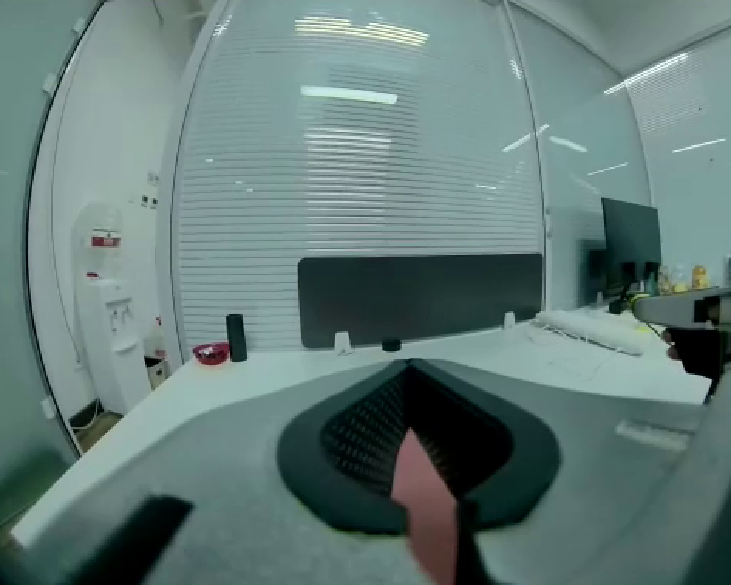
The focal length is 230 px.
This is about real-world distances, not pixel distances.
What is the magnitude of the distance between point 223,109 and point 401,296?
2.426 ft

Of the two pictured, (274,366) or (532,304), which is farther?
(532,304)

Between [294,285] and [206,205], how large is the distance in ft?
1.070

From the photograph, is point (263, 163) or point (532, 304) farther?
point (532, 304)

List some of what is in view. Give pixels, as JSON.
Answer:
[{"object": "glass wall", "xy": [362, 197]}]

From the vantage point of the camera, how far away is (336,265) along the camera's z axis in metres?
0.588

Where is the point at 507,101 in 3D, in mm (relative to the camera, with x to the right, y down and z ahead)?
(517, -698, 583)

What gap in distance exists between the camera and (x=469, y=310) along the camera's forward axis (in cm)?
66.2

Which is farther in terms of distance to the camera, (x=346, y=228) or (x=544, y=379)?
(x=346, y=228)

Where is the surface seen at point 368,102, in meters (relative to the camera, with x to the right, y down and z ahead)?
(-0.007, -0.546, 0.544)

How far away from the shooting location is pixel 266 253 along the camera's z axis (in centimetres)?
59.7

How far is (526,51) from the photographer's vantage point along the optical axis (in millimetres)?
539

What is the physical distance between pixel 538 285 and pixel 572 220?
367mm

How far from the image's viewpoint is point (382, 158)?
1.912 feet

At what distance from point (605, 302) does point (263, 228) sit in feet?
4.435

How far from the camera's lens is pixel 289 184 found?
0.570 m

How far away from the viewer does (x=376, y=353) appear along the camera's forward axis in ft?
2.040

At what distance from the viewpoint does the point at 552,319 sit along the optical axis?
0.613m
